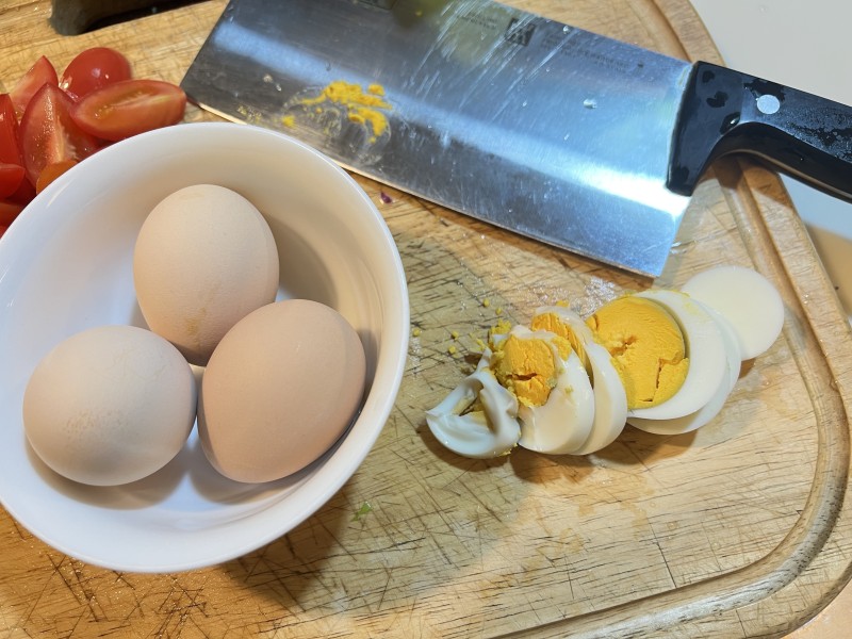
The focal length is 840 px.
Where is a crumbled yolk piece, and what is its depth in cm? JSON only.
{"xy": [642, 348], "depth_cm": 26.9}
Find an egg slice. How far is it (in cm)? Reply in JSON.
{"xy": [596, 373], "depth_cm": 25.7}
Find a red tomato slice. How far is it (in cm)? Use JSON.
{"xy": [130, 109], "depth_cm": 30.1}
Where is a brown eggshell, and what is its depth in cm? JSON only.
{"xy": [203, 267], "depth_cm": 22.5}
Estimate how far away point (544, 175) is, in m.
0.296
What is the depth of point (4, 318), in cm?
22.2
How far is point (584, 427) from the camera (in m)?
0.255
